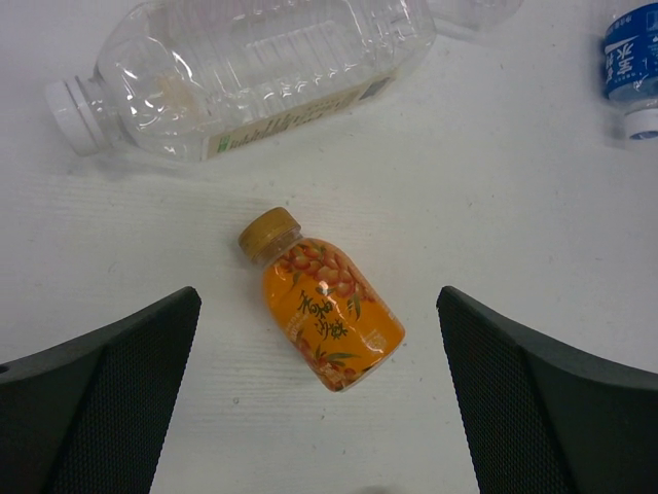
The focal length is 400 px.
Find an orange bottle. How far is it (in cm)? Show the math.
Location: (330, 313)
Opposite edges: (256, 219), (373, 369)
Size in the image = sqrt((373 - 256)^2 + (369 - 219)^2) = 190 px
Actual size ≈ 11.5 cm
Distance from the camera = focal length * actual size / size in the image = 400 * 11.5 / 190 = 24.2 cm
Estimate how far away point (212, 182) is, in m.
0.278
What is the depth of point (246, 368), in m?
0.278
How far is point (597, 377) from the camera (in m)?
0.067
